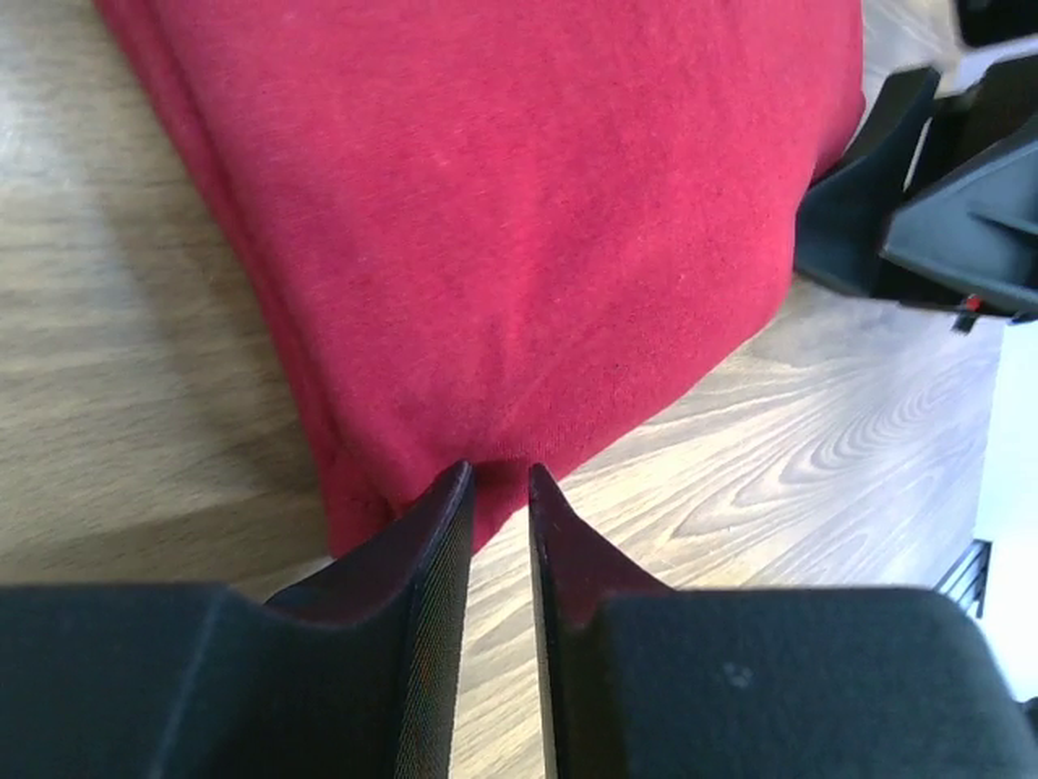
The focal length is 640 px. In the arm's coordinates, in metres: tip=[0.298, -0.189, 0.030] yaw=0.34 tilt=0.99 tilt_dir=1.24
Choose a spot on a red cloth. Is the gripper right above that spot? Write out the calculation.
Red cloth: at (506, 218)
Going straight down, the gripper lands at: (493, 476)
Gap right in the image ≈ 0.000 m
Gap up in the image ≈ 0.058 m
Image right, in the arm's axes = (cos(yaw), sin(yaw)) = (cos(0.34), sin(0.34)) = (0.943, 0.333)
Image up, in the arm's axes = (-sin(yaw), cos(yaw)) = (-0.333, 0.943)
Move = gap right × image right + gap up × image up = 0.000 × (0.943, 0.333) + 0.058 × (-0.333, 0.943) = (-0.019, 0.055) m
Goal = tip + move = (0.298, -0.189) + (-0.019, 0.055) = (0.279, -0.134) m
Length of the move = √((-0.019)² + 0.055²) = 0.058 m
Lined up (within 0.02 m)? 0.058 ≥ 0.02, so no
